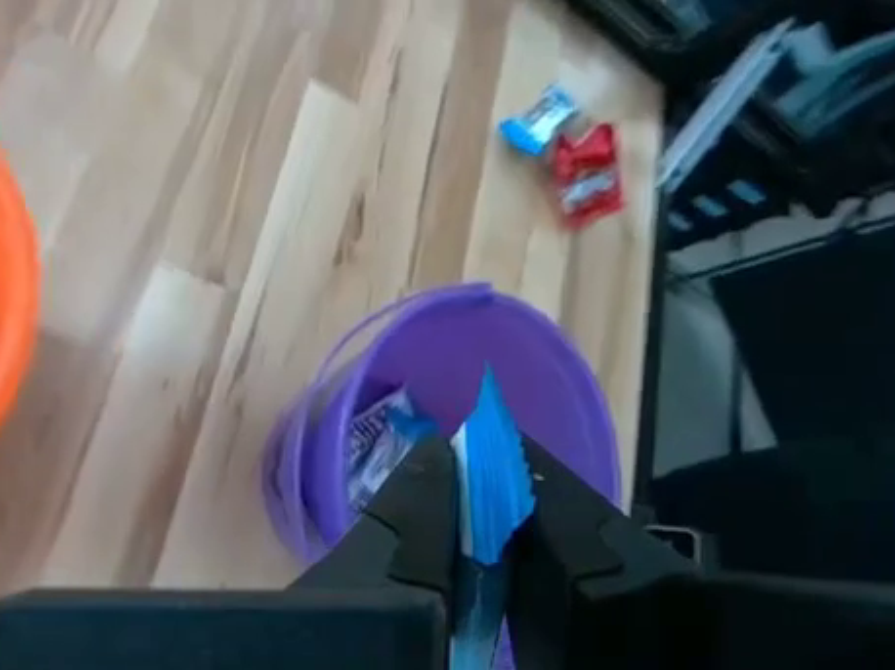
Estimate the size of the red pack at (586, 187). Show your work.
Physical size ≈ 6.3 cm
Edges: (582, 135), (590, 220)
Size in the image = sqrt((590 - 582)^2 + (220 - 135)^2) = 85 px
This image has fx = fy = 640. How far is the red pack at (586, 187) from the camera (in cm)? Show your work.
Depth = focal length * physical size / size in the image = 640 * 6.3 / 85 = 47.4 cm
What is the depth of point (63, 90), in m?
0.296
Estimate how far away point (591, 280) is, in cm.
48.0
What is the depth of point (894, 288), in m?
1.595
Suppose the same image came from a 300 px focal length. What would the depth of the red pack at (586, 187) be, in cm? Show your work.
Depth = focal length * physical size / size in the image = 300 * 6.3 / 85 = 22.2 cm
